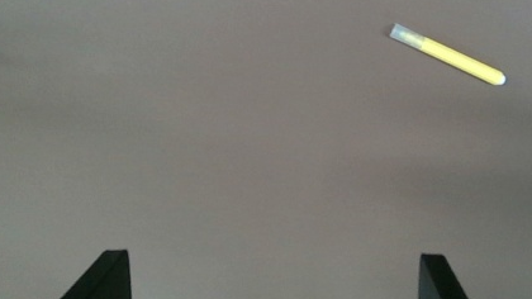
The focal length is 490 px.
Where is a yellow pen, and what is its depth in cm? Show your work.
Position in the image: (449, 56)
Edges: (390, 29), (504, 82)
Apparent size = sqrt((504 - 390)^2 + (82 - 29)^2) = 126 px
Physical size ≈ 13.7 cm
Distance from the camera = focal length * physical size / apparent size = 490 * 13.7 / 126 = 53.3 cm
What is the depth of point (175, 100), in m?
0.568
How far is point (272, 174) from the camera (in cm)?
58.1
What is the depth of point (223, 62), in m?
0.553
